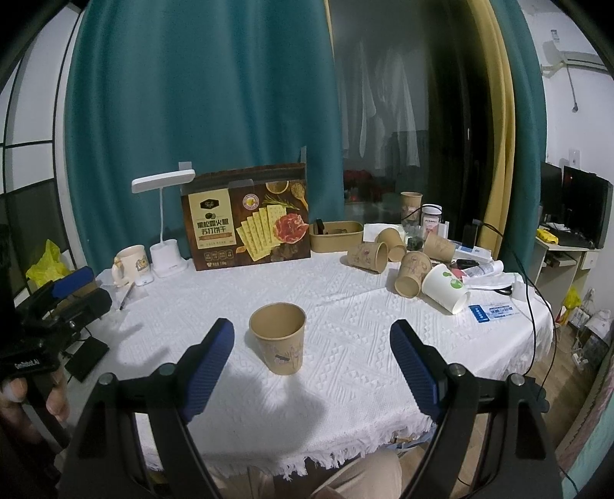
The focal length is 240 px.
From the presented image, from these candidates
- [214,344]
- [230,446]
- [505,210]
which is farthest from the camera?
[505,210]

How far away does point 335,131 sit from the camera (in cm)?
59.7

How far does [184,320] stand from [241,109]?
0.581 metres

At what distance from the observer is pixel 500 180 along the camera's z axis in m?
0.732

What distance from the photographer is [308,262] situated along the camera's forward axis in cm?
63.6

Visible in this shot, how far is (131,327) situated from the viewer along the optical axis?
37.6 centimetres

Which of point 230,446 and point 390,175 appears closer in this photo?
point 230,446

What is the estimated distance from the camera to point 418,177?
4.227ft

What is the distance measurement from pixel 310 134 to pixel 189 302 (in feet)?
1.790

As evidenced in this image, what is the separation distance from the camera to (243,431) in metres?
0.218

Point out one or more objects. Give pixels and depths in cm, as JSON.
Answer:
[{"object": "curtain", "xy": [184, 96], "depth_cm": 49.1}]

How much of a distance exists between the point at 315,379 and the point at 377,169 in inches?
48.89

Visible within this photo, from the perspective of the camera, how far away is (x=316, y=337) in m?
0.375

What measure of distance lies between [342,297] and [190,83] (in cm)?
71.9

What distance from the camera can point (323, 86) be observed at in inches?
20.51

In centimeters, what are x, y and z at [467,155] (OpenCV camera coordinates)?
(77.8, -50.5, 89.9)

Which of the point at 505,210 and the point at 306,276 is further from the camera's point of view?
the point at 505,210

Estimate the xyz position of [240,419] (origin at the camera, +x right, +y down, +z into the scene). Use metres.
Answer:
(-0.088, 0.204, 0.233)
